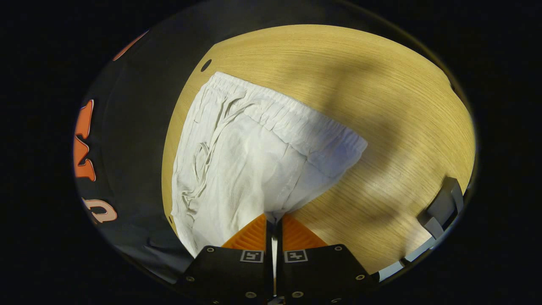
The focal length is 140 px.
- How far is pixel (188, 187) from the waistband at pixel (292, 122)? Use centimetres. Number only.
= 27.0
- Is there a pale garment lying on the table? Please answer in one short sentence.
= Yes, a pale garment is lying on the table.
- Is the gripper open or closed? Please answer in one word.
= Closed
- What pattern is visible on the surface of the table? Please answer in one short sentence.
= The table has a wood-grain pattern.
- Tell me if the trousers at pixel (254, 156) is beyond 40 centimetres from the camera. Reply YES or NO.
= NO
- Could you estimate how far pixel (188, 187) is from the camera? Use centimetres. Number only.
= 25.5
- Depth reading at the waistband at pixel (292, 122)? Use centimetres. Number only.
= 13.1
